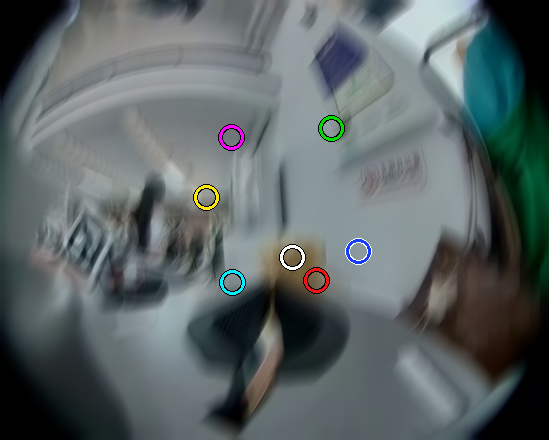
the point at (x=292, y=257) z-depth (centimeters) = 10.9
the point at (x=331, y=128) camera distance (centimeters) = 52.1
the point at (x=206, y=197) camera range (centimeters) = 468.4
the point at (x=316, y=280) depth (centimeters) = 11.4
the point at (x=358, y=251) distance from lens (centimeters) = 46.5
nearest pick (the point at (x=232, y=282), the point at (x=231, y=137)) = point at (x=232, y=282)
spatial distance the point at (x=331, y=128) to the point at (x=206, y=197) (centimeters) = 508.1
